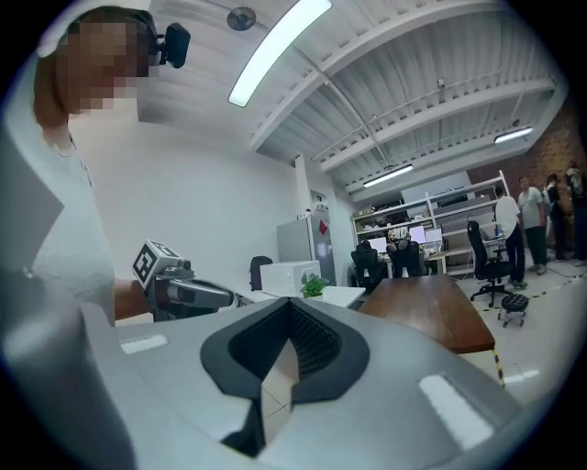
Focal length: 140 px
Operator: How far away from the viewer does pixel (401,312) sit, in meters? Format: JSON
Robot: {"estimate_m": 0.53}
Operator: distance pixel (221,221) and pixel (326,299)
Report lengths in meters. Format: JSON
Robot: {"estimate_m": 1.33}
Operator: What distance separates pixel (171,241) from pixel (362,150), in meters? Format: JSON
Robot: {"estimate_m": 3.05}
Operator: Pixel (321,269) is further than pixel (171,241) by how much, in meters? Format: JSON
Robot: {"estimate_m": 0.44}
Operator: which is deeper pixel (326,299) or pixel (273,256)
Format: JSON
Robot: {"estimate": "pixel (273,256)"}
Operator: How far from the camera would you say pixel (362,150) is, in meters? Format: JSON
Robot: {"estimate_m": 2.10}
